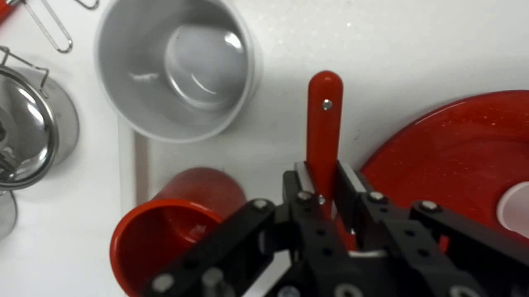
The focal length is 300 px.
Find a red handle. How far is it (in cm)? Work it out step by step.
Position in the image: (325, 86)
Edges: (307, 134), (339, 137)
Apparent size = sqrt((339 - 307)**2 + (137 - 134)**2) = 32 px
Actual size ~ 1.6 cm
Depth = focal length * actual size / apparent size = 300 * 1.6 / 32 = 15.0 cm
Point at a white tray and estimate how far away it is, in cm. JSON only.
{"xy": [419, 54], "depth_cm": 23.5}
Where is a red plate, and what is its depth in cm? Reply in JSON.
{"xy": [452, 161], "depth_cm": 25.2}
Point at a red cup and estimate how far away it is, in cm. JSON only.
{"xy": [164, 226], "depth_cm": 24.8}
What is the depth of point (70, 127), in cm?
25.6
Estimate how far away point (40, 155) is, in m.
0.241
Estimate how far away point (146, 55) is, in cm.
21.9
